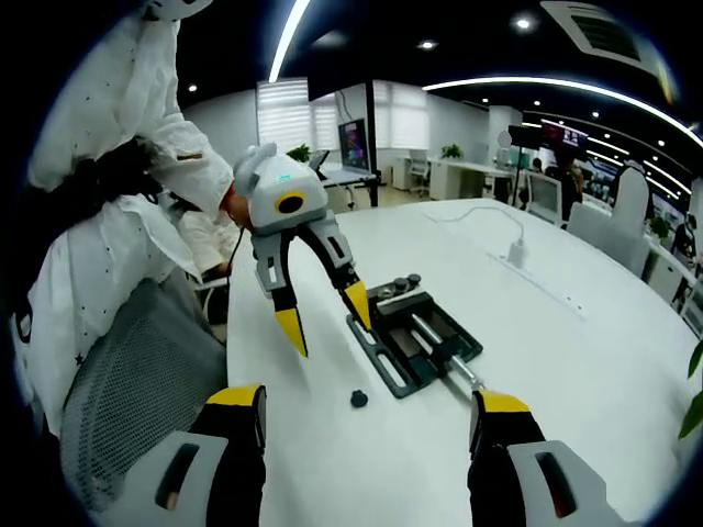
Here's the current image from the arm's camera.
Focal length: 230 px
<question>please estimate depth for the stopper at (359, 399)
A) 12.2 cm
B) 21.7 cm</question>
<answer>B) 21.7 cm</answer>
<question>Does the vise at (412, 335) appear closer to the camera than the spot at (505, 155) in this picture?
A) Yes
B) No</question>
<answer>A) Yes</answer>
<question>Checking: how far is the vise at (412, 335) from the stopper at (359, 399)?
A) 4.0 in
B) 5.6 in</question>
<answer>A) 4.0 in</answer>
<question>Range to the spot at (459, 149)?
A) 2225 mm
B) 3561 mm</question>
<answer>B) 3561 mm</answer>
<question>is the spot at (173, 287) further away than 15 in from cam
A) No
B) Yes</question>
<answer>A) No</answer>
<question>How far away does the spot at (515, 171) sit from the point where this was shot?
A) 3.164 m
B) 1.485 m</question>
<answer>A) 3.164 m</answer>
